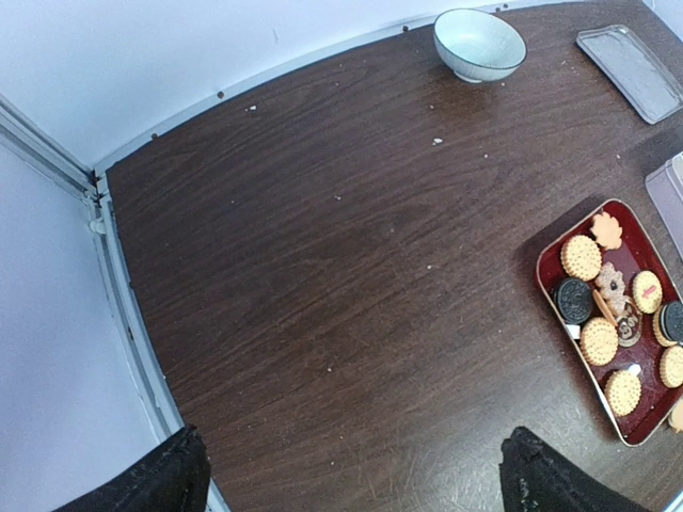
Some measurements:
**Question:** Is the tray at [636, 255] neither left of the centre nor in the exact middle of the photo?
**Answer:** Yes

**Question:** Left or right: which direction should I push the flower-shaped cookie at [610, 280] to close its gap with the photo's centre line?
**Answer:** Left

